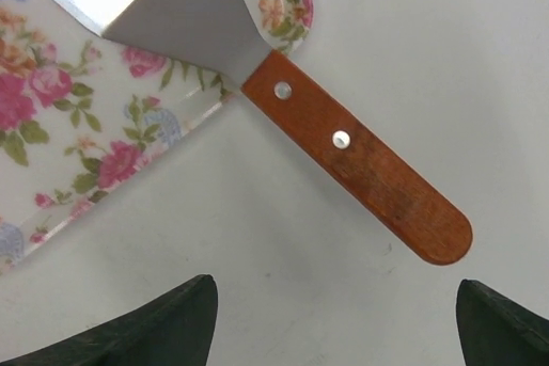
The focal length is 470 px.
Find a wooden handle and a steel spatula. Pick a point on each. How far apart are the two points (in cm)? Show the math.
Wooden handle: at (377, 177), depth ≈ 19.0 cm
Steel spatula: at (179, 17), depth ≈ 19.5 cm
Gap across the image ≈ 10.8 cm
Depth gap = 19.5 - 19.0 = 0.5 cm
Total distance = √(gap across the image² + depth gap²) = √(10.8² + 0.5²) = 10.8 cm
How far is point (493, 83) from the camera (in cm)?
29.1
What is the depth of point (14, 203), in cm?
20.9
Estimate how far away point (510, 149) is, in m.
0.314
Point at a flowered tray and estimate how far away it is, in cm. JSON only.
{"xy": [41, 110], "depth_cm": 20.0}
